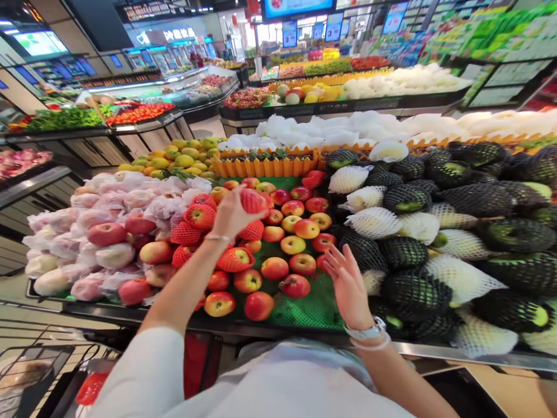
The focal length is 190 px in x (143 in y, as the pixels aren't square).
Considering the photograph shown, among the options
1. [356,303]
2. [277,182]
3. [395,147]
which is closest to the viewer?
[356,303]

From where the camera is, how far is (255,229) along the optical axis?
1.665ft

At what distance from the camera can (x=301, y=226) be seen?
1.678 ft

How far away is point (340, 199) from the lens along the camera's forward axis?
60.7cm

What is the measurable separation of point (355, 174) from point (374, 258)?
0.305 m

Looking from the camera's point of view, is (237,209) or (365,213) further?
(365,213)

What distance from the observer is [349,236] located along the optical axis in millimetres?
485

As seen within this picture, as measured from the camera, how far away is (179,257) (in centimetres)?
45.8

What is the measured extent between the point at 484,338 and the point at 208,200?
0.693 meters

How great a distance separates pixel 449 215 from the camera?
484 mm

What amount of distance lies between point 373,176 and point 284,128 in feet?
1.897

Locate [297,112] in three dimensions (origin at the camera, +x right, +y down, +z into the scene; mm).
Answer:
(209, -1522, 2337)

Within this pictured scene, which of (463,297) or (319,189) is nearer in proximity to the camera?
(463,297)

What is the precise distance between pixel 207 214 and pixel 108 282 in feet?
1.137

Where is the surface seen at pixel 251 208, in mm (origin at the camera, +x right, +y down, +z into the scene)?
(-55, -1, 366)

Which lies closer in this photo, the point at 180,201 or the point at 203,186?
the point at 180,201

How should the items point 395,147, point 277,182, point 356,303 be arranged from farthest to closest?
point 277,182 → point 395,147 → point 356,303

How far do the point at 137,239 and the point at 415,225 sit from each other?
742 mm

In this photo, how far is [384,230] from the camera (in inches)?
18.46

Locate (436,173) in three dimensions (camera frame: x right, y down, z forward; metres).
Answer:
(0.415, -0.124, 0.553)

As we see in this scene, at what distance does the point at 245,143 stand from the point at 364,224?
0.748 metres

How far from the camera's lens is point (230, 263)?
0.435 m

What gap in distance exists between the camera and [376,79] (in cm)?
221.8
